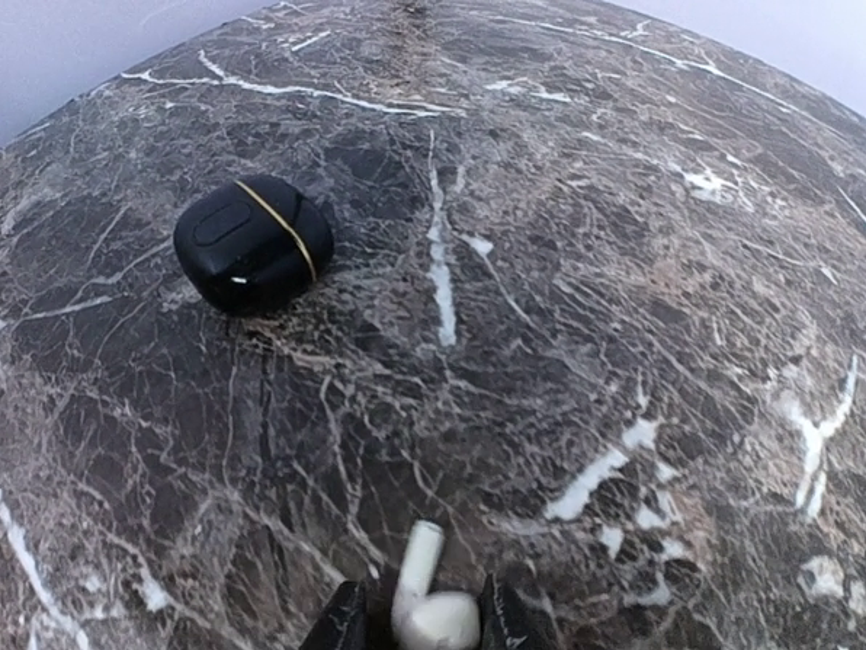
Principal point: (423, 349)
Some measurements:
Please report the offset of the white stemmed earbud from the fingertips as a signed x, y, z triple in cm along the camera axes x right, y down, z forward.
(0.3, 0.1, -0.7)
